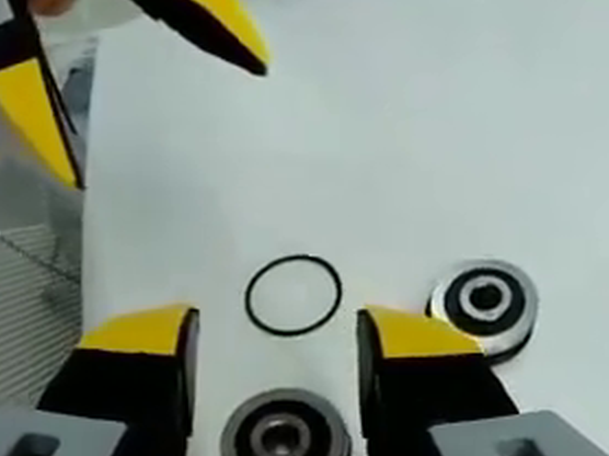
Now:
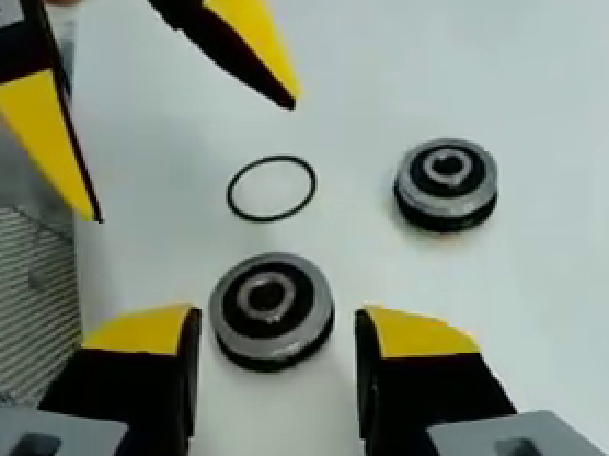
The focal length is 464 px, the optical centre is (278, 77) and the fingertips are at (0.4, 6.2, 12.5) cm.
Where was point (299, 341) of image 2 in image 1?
out of view
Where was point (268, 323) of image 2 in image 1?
out of view
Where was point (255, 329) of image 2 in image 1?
out of view
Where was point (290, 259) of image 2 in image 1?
[305, 398]
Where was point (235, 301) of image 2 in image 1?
[248, 440]
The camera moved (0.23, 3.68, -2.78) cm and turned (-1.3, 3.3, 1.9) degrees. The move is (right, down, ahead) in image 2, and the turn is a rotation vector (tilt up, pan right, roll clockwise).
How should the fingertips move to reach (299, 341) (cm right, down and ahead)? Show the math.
Same point in image 1: out of view, so can't triangulate
Depth by eye ≈ 12.9 cm
Right of the camera ≈ 0.7 cm
Down from the camera ≈ 8.3 cm
From the fingertips = (right, down, depth) - fingertips = (0.7, 8.3, 12.9) - (0.4, 6.2, 12.5) = (0.3, 2.1, 0.4) cm
Between the fingers? no
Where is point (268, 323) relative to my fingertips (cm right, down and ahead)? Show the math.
Same point in image 1: out of view, so can't triangulate
Depth by eye ≈ 13.4 cm
Right of the camera ≈ -0.3 cm
Down from the camera ≈ 7.8 cm
From the fingertips = (right, down, depth) - fingertips = (-0.3, 7.8, 13.4) - (0.4, 6.2, 12.5) = (-0.7, 1.6, 0.9) cm
Between the fingers? maybe
